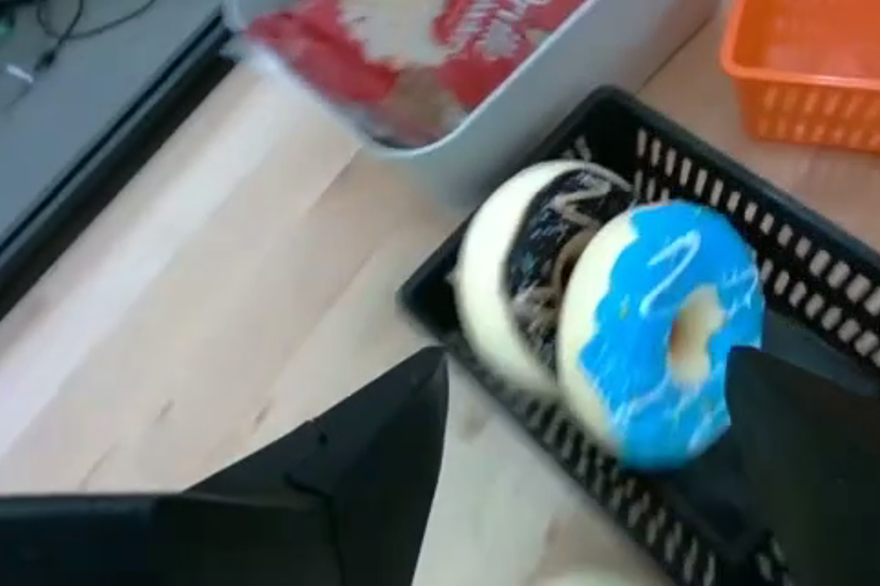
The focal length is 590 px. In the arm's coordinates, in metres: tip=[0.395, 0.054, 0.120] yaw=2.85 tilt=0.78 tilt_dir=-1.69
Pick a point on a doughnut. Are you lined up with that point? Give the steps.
Doughnut: pixel (665, 300)
Where the gripper would land if lowered vertically: (606, 421)
Error right in the image ≈ 0.019 m
Error up in the image ≈ 0.031 m
Image right, in the arm's axes = (cos(yaw), sin(yaw)) = (cos(2.85), sin(2.85)) = (-0.958, 0.287)
Image up, in the arm's axes = (-sin(yaw), cos(yaw)) = (-0.287, -0.958)
Move = error right × image right + error up × image up = 0.019 × (-0.958, 0.287) + 0.031 × (-0.287, -0.958) = (-0.027, -0.024) m
Target = tip + move = (0.395, 0.054) + (-0.027, -0.024) = (0.368, 0.030) m
Distance to move = √((-0.027)² + (-0.024)²) = 0.036 m
Lined up (within 0.02 m)? 0.036 ≥ 0.02, so no
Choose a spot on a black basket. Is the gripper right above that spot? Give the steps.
Black basket: pixel (864, 324)
Where the gripper would land if lowered vertically: (606, 421)
Error right in the image ≈ 0.086 m
Error up in the image ≈ 0.033 m
Image right, in the arm's axes = (cos(yaw), sin(yaw)) = (cos(2.85), sin(2.85)) = (-0.958, 0.287)
Image up, in the arm's axes = (-sin(yaw), cos(yaw)) = (-0.287, -0.958)
Move = error right × image right + error up × image up = 0.086 × (-0.958, 0.287) + 0.033 × (-0.287, -0.958) = (-0.092, -0.007) m
Target = tip + move = (0.395, 0.054) + (-0.092, -0.007) = (0.303, 0.047) m
Distance to move = √((-0.092)² + (-0.007)²) = 0.092 m
Lined up (within 0.02 m)? 0.092 ≥ 0.02, so no
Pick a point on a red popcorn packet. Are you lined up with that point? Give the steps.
Red popcorn packet: pixel (429, 4)
Where the gripper would land if lowered vertically: (606, 421)
Error right in the image ≈ -0.061 m
Error up in the image ≈ 0.161 m
Image right, in the arm's axes = (cos(yaw), sin(yaw)) = (cos(2.85), sin(2.85)) = (-0.958, 0.287)
Image up, in the arm's axes = (-sin(yaw), cos(yaw)) = (-0.287, -0.958)
Move = error right × image right + error up × image up = -0.061 × (-0.958, 0.287) + 0.161 × (-0.287, -0.958) = (0.012, -0.172) m
Target = tip + move = (0.395, 0.054) + (0.012, -0.172) = (0.407, -0.118) m
Distance to move = √(0.012² + (-0.172)²) = 0.172 m
Lined up (within 0.02 m)? 0.172 ≥ 0.02, so no
